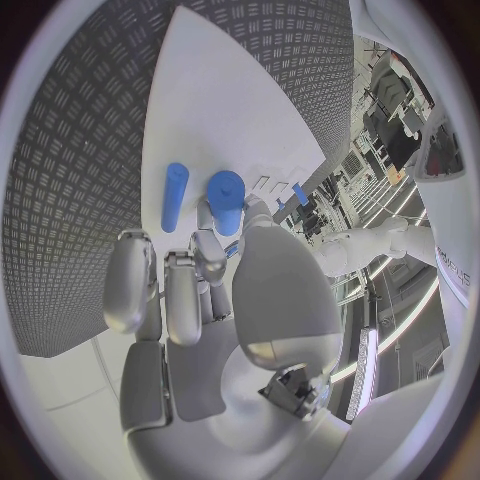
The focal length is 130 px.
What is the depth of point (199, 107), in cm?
6.4
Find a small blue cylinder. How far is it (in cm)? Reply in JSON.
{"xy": [177, 174], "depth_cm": 7.9}
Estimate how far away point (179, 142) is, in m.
0.074
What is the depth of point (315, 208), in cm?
156.2
